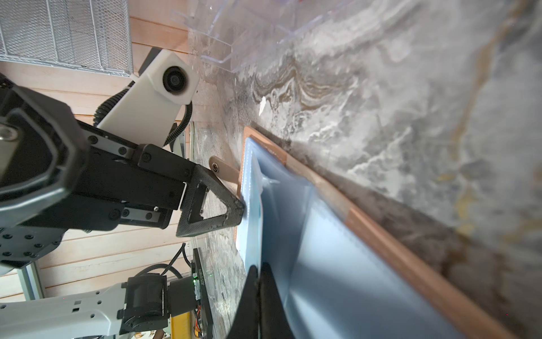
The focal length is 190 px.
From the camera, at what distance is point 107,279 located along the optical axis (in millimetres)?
645

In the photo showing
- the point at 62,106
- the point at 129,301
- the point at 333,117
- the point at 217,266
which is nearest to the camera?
the point at 333,117

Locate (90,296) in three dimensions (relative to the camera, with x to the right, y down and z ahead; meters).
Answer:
(-0.286, 0.208, 0.323)

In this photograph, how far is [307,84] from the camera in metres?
0.086

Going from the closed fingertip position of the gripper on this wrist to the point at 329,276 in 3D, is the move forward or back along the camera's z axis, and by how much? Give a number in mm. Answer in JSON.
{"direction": "back", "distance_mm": 22}

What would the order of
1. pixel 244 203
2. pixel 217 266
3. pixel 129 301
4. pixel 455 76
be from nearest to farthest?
pixel 455 76, pixel 244 203, pixel 217 266, pixel 129 301

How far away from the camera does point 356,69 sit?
0.064 meters

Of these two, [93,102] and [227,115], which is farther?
[93,102]

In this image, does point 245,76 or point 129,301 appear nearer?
point 245,76

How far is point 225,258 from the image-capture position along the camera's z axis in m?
0.233

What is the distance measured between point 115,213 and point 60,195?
83mm

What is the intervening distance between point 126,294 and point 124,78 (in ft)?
1.627

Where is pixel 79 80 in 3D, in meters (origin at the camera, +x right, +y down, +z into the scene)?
(-0.456, -0.206, 0.484)

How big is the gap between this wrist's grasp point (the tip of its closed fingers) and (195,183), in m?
0.112

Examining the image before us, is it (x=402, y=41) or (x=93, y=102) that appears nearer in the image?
(x=402, y=41)

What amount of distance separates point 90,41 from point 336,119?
56.1 cm

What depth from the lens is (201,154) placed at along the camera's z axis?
1.184ft

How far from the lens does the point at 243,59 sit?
15.1 centimetres

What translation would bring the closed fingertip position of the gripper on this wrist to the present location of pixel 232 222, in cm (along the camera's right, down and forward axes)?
(-1.8, -1.2, 4.7)

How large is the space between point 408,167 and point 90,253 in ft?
2.756

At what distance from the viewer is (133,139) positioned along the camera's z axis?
164 mm

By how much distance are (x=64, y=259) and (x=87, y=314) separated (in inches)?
16.68

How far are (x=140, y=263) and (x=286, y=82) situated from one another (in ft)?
2.665

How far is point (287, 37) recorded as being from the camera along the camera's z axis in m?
0.098

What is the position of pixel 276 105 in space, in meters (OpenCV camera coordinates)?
(0.010, -0.034, 0.111)

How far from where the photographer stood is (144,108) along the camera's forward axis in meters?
0.159

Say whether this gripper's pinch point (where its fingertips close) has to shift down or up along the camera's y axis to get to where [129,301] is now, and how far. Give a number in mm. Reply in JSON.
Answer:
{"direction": "down", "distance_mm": 172}
